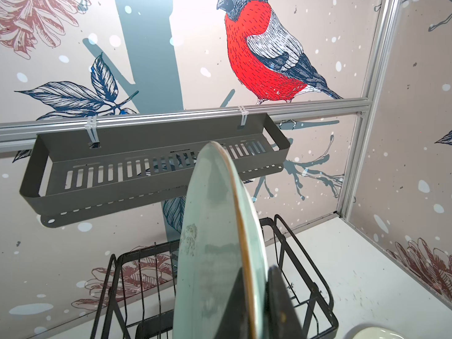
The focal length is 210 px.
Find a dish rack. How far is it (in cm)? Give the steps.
Pixel: (126, 171)
Endpoints: (143, 123), (162, 200)
Size in pixels = √((162 - 143)² + (200 - 123)²) = 79 px
True size ≈ 13.6 cm
Depth = focal length × true size / size in pixels = 210 × 13.6 / 79 = 36.2 cm
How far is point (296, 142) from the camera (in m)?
0.644
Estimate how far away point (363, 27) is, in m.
0.597
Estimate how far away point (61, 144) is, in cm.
33.3
